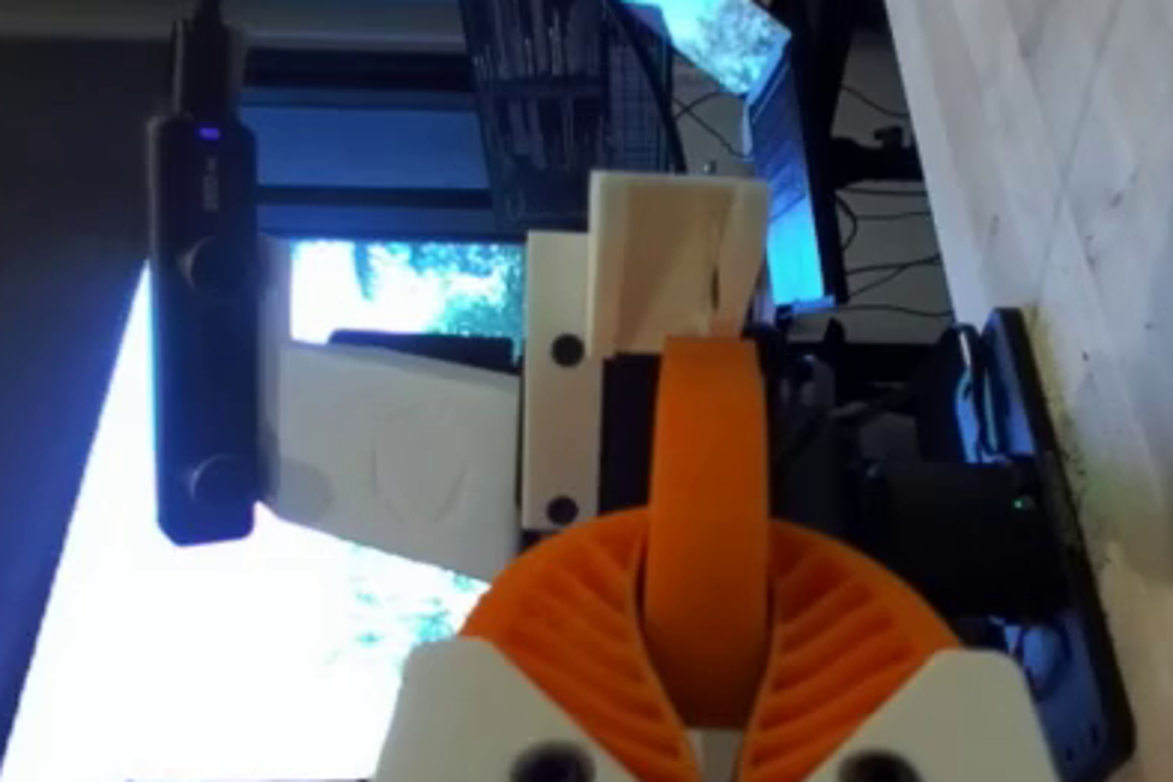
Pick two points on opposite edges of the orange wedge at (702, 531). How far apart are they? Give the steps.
True size: about 1.6 cm
Edge pixels: (648, 529), (767, 534)
Size in pixels = sqrt((767 - 648)^2 + (534 - 529)^2) = 119 px
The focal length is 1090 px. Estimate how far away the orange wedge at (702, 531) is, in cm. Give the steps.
Distance from the camera = focal length * true size / size in pixels = 1090 * 1.6 / 119 = 14.7 cm
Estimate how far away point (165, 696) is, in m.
2.23
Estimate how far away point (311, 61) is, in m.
3.09
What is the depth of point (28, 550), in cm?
235.5
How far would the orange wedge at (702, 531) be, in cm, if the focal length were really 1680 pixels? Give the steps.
Distance from the camera = focal length * true size / size in pixels = 1680 * 1.6 / 119 = 22.6 cm
